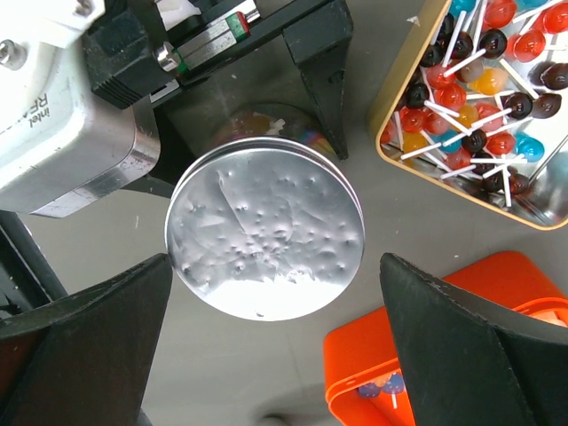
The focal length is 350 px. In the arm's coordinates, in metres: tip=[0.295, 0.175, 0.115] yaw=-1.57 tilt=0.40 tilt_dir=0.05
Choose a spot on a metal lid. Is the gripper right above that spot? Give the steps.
Metal lid: at (264, 232)
Spot straight below the gripper: (275, 260)
Gap right in the picture ≈ -0.004 m
Gap up in the picture ≈ 0.014 m
Picture right, in the arm's axes = (cos(yaw), sin(yaw)) = (cos(-1.57), sin(-1.57)) = (0.001, -1.000)
Picture up, in the arm's axes = (-sin(yaw), cos(yaw)) = (1.000, 0.001)
Move = gap right * picture right + gap up * picture up = -0.004 * (0.001, -1.000) + 0.014 * (1.000, 0.001) = (0.014, 0.004) m
New position = tip + move = (0.295, 0.175) + (0.014, 0.004) = (0.309, 0.179) m
Length of the move = sqrt(0.014^2 + 0.004^2) = 0.015 m
Lined up (within 0.02 m)? 0.015 < 0.02, so yes
